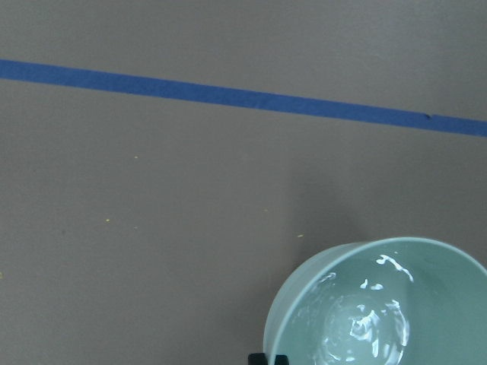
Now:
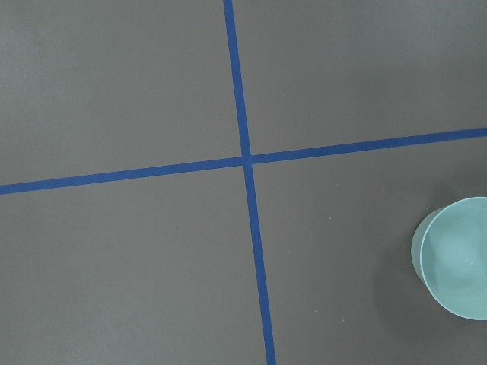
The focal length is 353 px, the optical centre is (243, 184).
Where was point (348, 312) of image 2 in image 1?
out of view
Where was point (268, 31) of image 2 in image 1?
out of view
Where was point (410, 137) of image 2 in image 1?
[302, 99]
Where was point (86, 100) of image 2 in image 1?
out of view
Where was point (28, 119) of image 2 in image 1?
out of view
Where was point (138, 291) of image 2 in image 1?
out of view
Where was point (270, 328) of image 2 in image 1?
out of view
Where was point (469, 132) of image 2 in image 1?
[404, 116]
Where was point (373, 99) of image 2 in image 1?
[249, 10]
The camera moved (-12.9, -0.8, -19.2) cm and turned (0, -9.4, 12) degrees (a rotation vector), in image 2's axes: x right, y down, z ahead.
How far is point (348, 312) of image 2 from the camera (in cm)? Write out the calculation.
Same point in image 1: out of view, so can't triangulate
Estimated depth ≈ 39.7 cm
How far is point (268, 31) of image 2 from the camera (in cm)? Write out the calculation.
Same point in image 1: out of view, so can't triangulate
Estimated depth ≈ 39.6 cm
